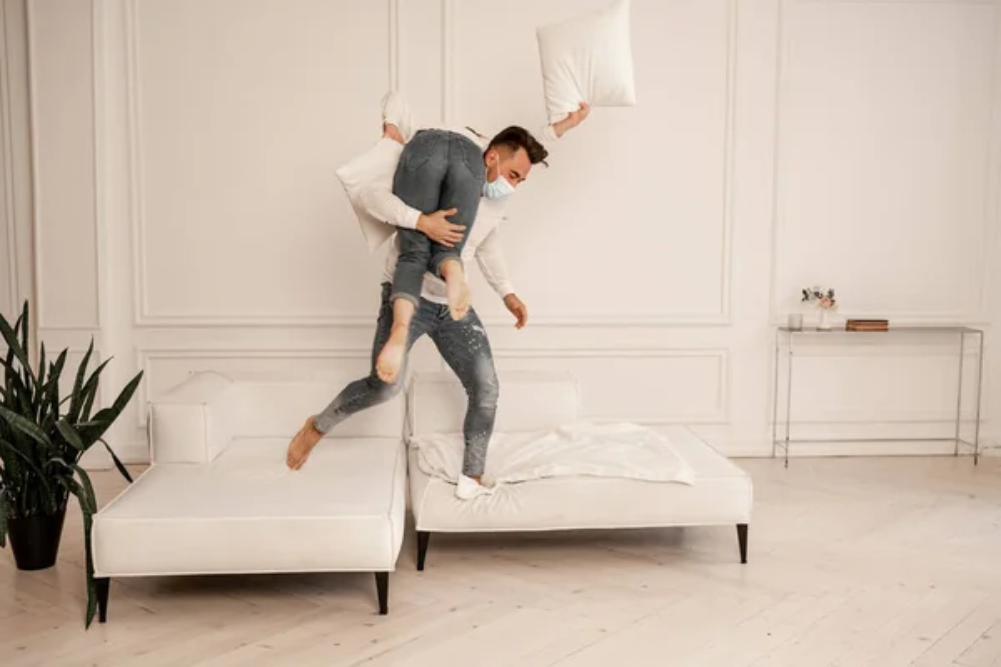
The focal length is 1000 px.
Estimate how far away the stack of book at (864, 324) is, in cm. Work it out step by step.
Edges: (845, 324), (889, 324)
Actual size: about 23.5 cm
Apparent size = 889 - 845 = 44 px
Depth = focal length * actual size / apparent size = 1000 * 23.5 / 44 = 534.1 cm
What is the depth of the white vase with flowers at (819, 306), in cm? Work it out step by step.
Edges: (818, 286), (818, 330)
Actual size: about 24.1 cm
Apparent size = 330 - 286 = 44 px
Depth = focal length * actual size / apparent size = 1000 * 24.1 / 44 = 547.7 cm
